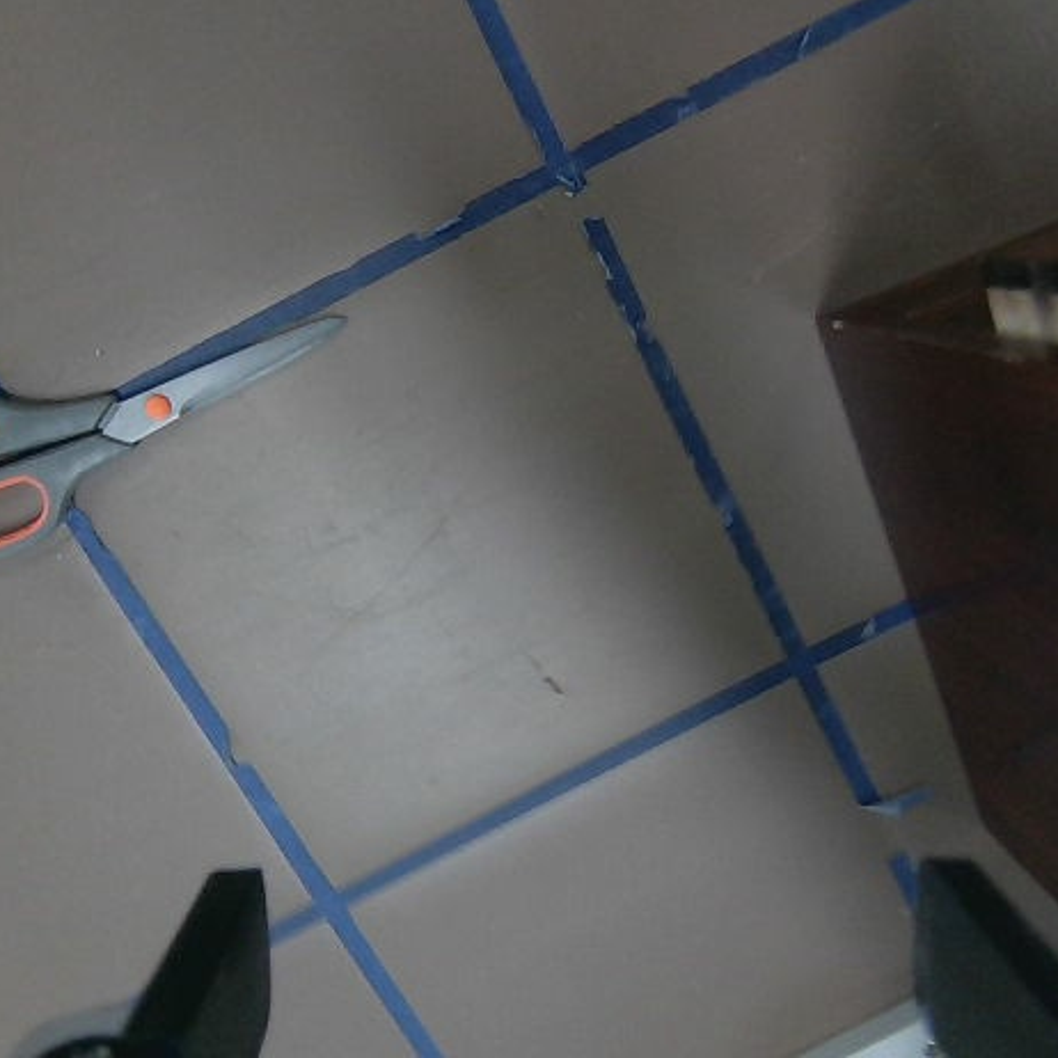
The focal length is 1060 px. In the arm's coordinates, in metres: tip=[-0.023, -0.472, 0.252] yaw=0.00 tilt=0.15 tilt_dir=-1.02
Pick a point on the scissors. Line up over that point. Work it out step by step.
Scissors: at (40, 449)
Spot straight below the gripper: (482, 514)
Gap right in the picture ≈ -0.160 m
Gap up in the picture ≈ 0.030 m
Picture right, in the arm's axes = (cos(yaw), sin(yaw)) = (cos(0.00), sin(0.00)) = (1.000, 0.000)
Picture up, in the arm's axes = (-sin(yaw), cos(yaw)) = (0.000, 1.000)
Move = gap right × picture right + gap up × picture up = -0.160 × (1.000, 0.000) + 0.030 × (0.000, 1.000) = (-0.160, 0.030) m
New position = tip + move = (-0.023, -0.472) + (-0.160, 0.030) = (-0.183, -0.442) m
Distance to move = √((-0.160)² + 0.030²) = 0.163 m
Lined up before moving (within 0.02 m)? 0.163 ≥ 0.02, so no
